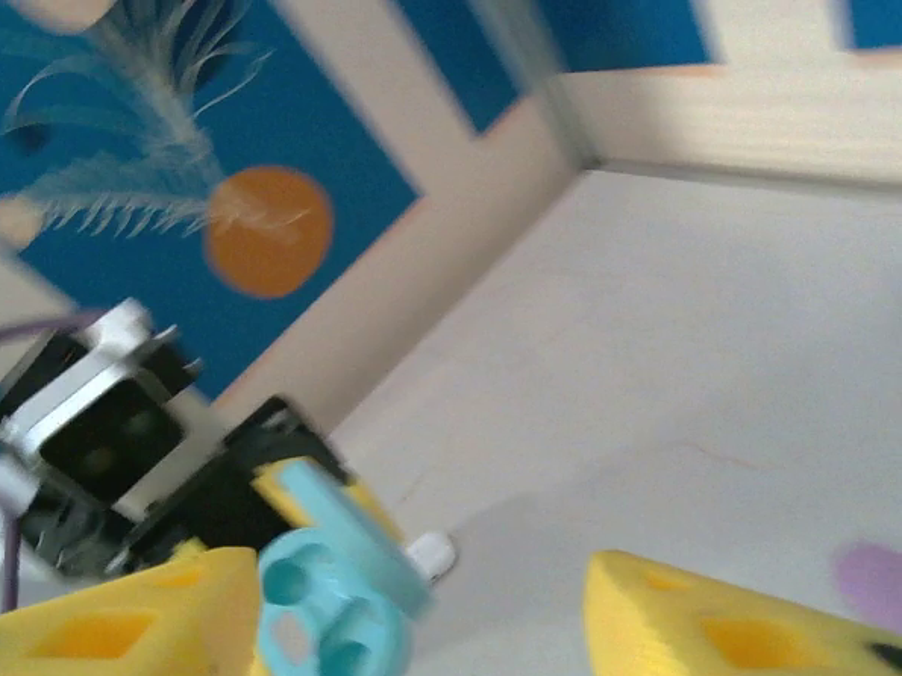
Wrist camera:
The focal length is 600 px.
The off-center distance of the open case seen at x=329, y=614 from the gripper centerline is 2.7 cm left.
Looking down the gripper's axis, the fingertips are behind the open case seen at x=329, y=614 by 5.6 cm.
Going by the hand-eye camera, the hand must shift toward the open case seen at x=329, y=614 down.
